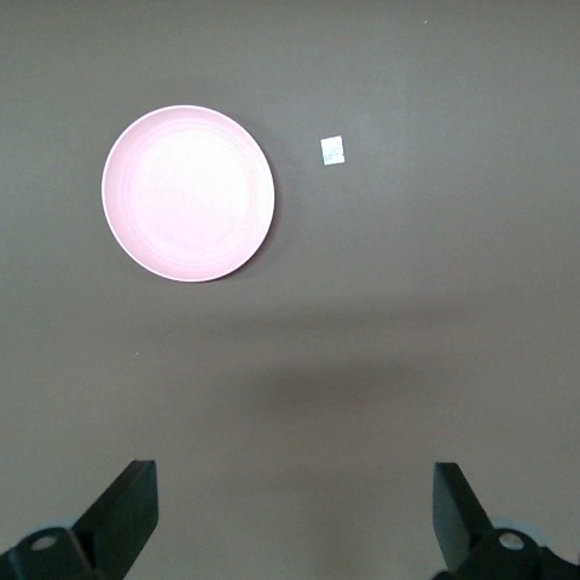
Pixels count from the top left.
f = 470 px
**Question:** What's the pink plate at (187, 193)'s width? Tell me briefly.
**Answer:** I'd say 0.197 m.

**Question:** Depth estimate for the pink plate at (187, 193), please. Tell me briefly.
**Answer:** It's about 0.552 m away.

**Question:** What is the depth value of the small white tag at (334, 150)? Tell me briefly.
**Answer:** Approximately 0.547 m.

